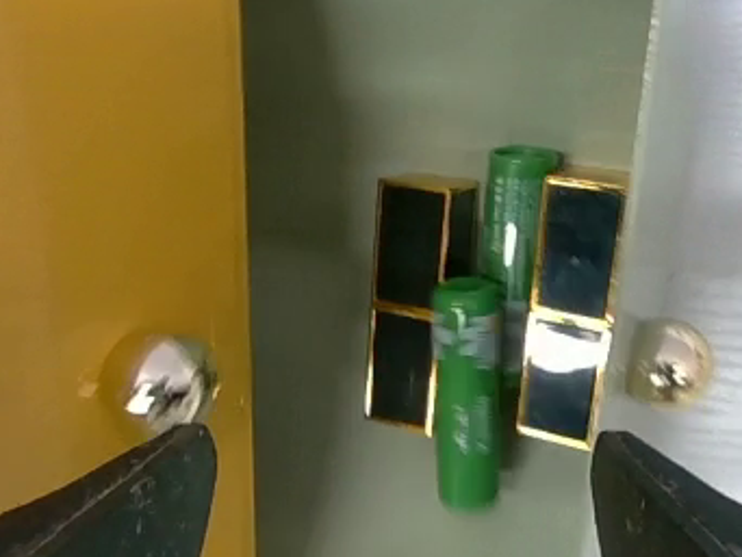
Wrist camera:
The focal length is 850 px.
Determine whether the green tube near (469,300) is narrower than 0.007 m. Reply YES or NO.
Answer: NO
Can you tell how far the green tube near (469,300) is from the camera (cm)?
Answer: 23.0
